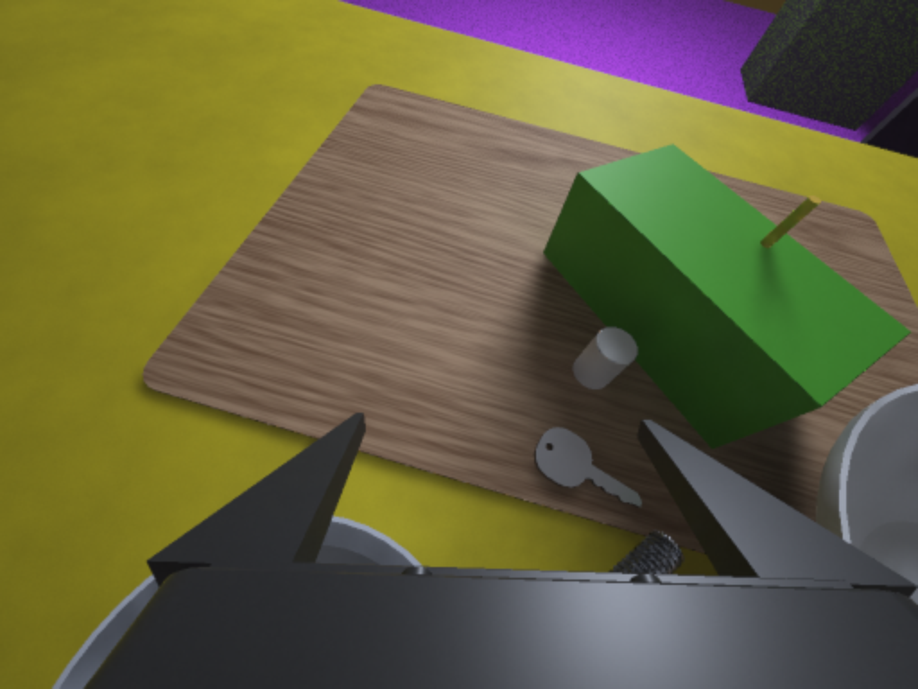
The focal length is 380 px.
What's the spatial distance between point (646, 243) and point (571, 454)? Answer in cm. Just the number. 11
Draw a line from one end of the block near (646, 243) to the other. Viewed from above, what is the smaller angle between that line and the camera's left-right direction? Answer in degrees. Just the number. 60
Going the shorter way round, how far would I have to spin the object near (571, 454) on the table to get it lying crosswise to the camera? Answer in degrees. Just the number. 32
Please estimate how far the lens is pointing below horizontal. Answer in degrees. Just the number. 59
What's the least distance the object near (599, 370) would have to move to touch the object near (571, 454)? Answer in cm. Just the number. 3
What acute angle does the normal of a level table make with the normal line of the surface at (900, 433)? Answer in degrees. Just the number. 43
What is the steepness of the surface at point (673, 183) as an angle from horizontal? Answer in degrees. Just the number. 0
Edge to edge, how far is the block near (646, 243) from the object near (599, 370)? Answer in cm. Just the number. 2
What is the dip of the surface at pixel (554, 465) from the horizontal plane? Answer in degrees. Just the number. 1
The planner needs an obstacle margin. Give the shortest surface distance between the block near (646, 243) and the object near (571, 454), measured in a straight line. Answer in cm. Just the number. 6
